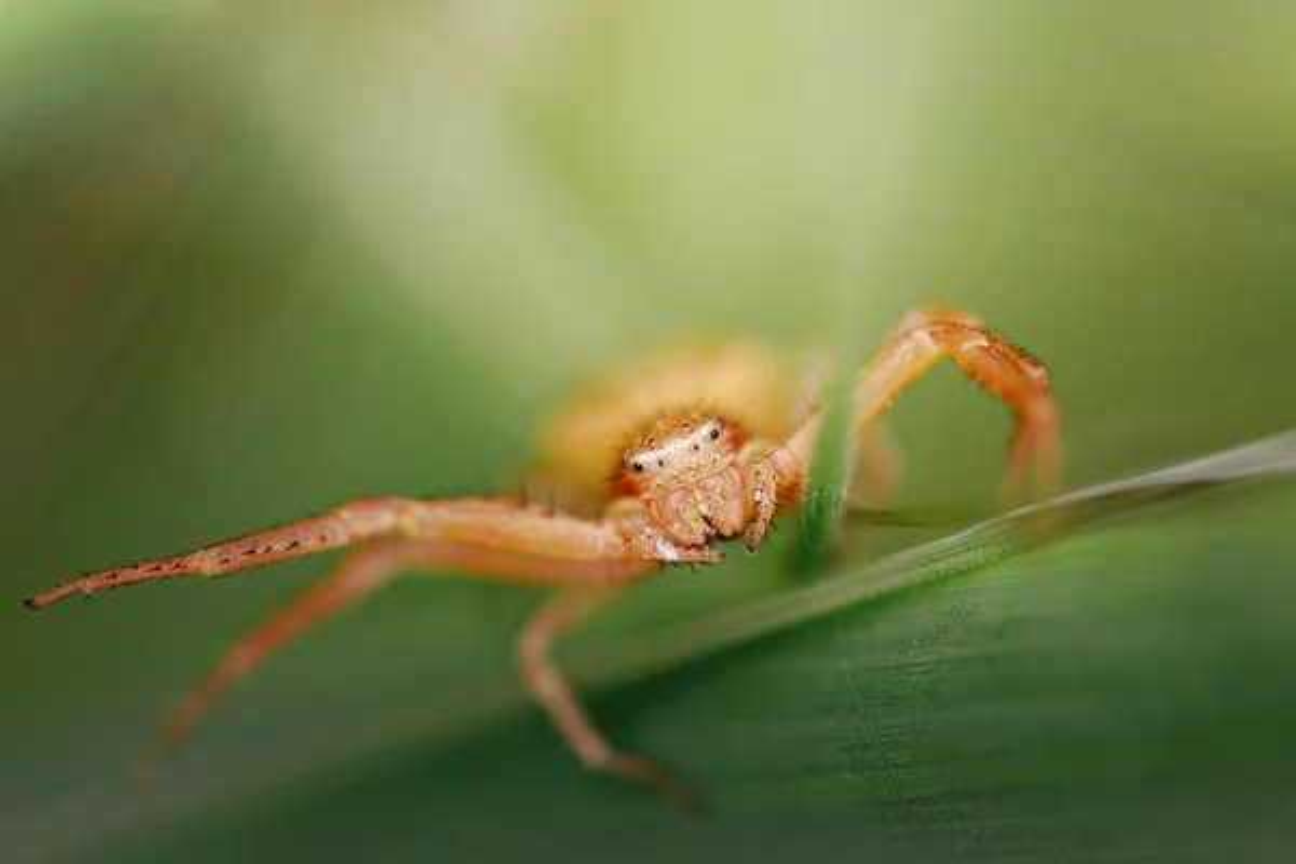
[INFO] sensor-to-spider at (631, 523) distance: 3 centimeters
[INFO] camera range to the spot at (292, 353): 3 centimeters
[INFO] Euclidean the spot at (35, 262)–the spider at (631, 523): 1 centimeter
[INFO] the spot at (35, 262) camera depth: 3 centimeters
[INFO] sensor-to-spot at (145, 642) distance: 3 centimeters
